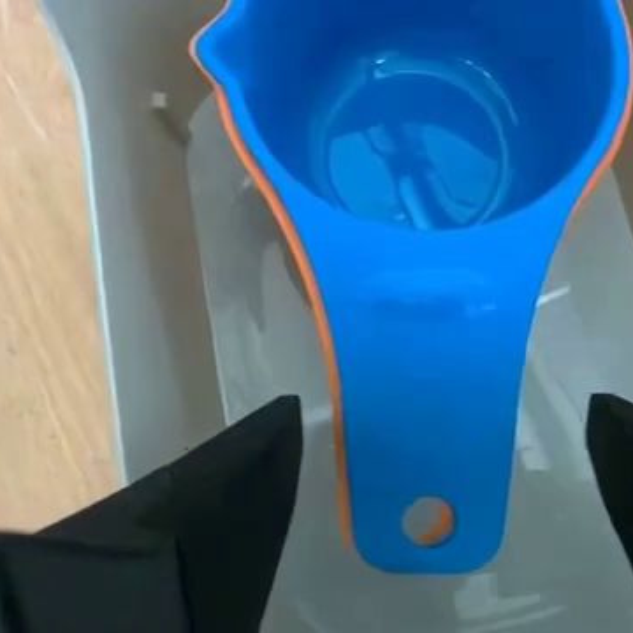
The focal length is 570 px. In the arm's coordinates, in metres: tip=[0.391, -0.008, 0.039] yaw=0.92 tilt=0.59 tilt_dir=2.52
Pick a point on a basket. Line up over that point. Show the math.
Basket: pixel (141, 264)
Going straight down, the gripper lands at: (443, 416)
Error right in the image ≈ -0.061 m
Error up in the image ≈ 0.030 m
Image right, in the arm's axes = (cos(yaw), sin(yaw)) = (cos(0.92), sin(0.92)) = (0.606, 0.796)
Image up, in the arm's axes = (-sin(yaw), cos(yaw)) = (-0.796, 0.606)
Move = error right · image right + error up · image up = -0.061 · (0.606, 0.796) + 0.030 · (-0.796, 0.606) = (-0.061, -0.030) m
Target = tip + move = (0.391, -0.008) + (-0.061, -0.030) = (0.330, -0.038) m
Distance to move = √((-0.061)² + (-0.030)²) = 0.068 m
Lined up already (within 0.02 m)? 0.068 ≥ 0.02, so no
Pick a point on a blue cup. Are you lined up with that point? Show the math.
Blue cup: pixel (429, 264)
Going straight down, the gripper lands at: (443, 416)
Error right in the image ≈ -0.004 m
Error up in the image ≈ 0.020 m
Image right, in the arm's axes = (cos(yaw), sin(yaw)) = (cos(0.92), sin(0.92)) = (0.606, 0.796)
Image up, in the arm's axes = (-sin(yaw), cos(yaw)) = (-0.796, 0.606)
Move = error right · image right + error up · image up = -0.004 · (0.606, 0.796) + 0.020 · (-0.796, 0.606) = (-0.018, 0.009) m
Target = tip + move = (0.391, -0.008) + (-0.018, 0.009) = (0.373, 0.001) m
Distance to move = √((-0.018)² + 0.009²) = 0.02012 m
Lined up (within 0.02 m)? 0.02012 ≥ 0.02, so no
